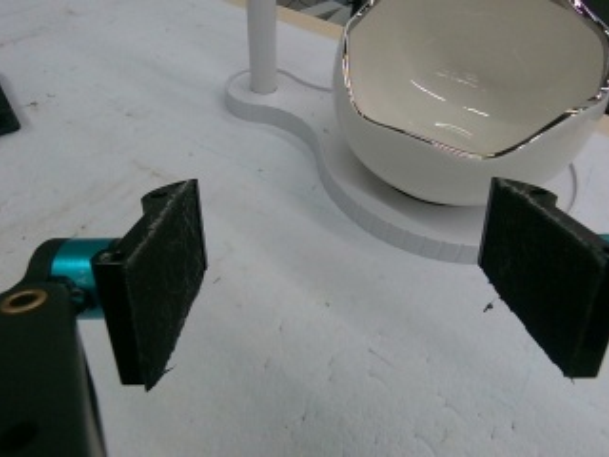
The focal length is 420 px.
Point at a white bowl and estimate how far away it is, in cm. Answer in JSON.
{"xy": [474, 79], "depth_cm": 25.9}
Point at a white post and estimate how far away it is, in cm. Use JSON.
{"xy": [263, 33], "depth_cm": 28.0}
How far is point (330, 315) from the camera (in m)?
0.202
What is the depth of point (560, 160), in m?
0.189
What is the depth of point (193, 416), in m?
0.168
